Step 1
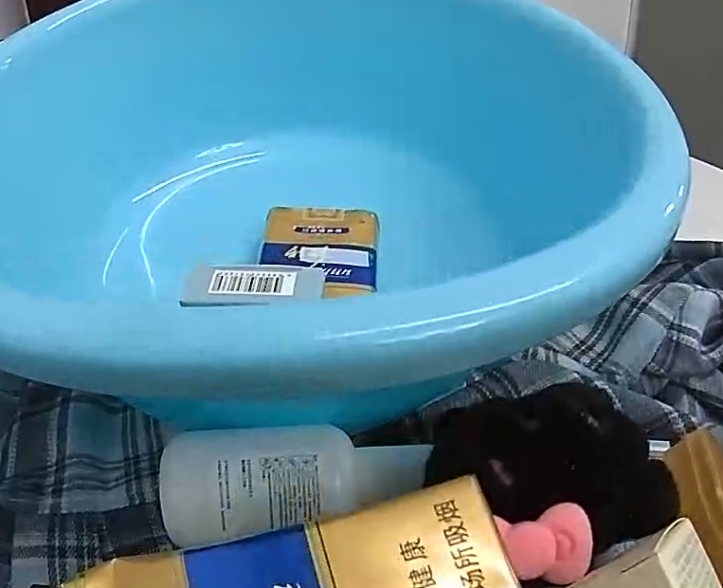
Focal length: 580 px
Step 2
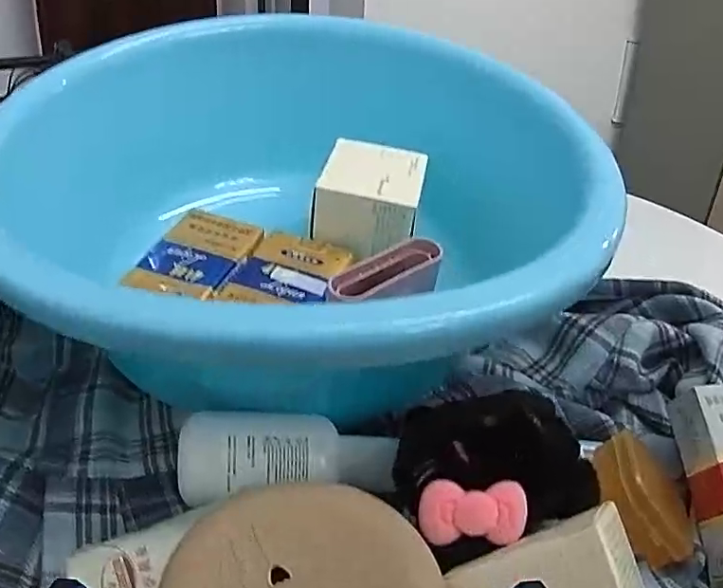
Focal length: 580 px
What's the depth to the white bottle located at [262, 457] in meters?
0.201 m
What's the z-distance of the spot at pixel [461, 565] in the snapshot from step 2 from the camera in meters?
0.160 m
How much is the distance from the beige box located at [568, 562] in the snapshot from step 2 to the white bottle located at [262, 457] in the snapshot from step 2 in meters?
0.114 m
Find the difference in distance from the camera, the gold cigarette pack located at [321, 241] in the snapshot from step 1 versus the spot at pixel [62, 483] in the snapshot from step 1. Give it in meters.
0.081 m
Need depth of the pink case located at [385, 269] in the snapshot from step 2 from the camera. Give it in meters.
0.266 m
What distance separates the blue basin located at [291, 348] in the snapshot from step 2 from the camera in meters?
0.149 m
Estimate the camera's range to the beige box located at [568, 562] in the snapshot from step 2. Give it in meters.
0.135 m
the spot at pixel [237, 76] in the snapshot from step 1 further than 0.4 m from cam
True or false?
false
